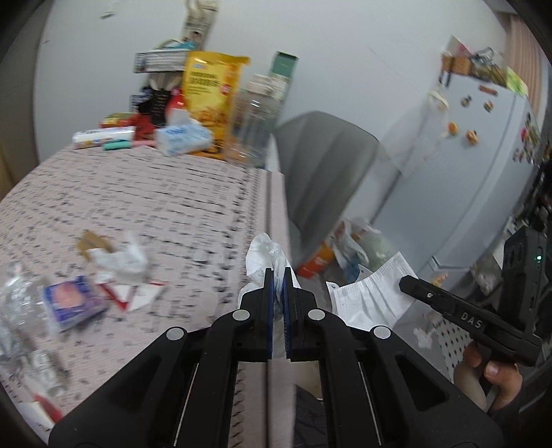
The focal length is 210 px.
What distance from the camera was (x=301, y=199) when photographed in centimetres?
86.6

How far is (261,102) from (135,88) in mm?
812

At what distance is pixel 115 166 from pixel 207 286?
0.367m

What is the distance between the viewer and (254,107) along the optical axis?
1.399 ft

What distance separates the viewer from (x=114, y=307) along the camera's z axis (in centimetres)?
16.9

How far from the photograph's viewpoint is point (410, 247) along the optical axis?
0.884 meters

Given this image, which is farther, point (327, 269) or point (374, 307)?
point (327, 269)

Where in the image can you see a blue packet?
(71, 303)

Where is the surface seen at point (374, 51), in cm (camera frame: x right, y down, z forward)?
(44.3, -76.5, 64.5)

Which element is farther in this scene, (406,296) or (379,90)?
(379,90)

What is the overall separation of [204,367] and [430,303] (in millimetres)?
197

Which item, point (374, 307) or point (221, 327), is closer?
point (221, 327)

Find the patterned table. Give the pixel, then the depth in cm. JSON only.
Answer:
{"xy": [155, 200], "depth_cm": 32.3}

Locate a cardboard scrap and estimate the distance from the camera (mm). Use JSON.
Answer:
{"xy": [93, 241], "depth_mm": 189}

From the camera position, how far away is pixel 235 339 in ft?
0.217

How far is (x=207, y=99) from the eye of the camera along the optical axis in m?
0.554

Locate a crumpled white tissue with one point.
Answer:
(264, 253)

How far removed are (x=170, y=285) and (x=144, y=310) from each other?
4.6 cm

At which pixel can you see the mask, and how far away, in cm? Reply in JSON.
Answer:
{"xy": [371, 300], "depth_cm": 18.8}

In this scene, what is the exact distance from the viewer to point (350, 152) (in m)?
0.658

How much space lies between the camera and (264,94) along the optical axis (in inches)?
16.39

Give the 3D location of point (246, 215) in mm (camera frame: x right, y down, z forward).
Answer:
(-50, -9, 362)
